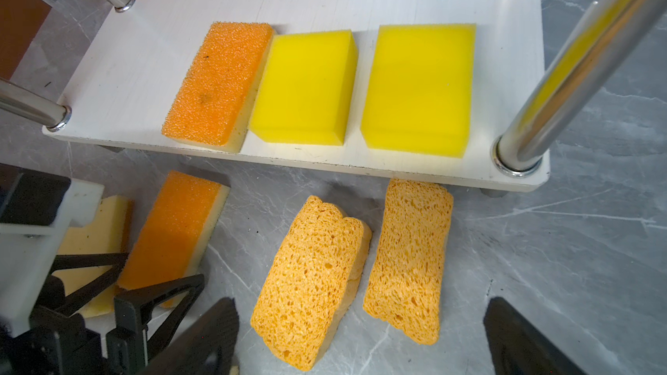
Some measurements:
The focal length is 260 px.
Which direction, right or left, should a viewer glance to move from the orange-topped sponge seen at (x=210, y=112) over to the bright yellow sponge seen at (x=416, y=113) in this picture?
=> Right
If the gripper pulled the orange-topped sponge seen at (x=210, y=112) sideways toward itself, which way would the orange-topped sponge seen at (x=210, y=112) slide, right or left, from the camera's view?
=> Right
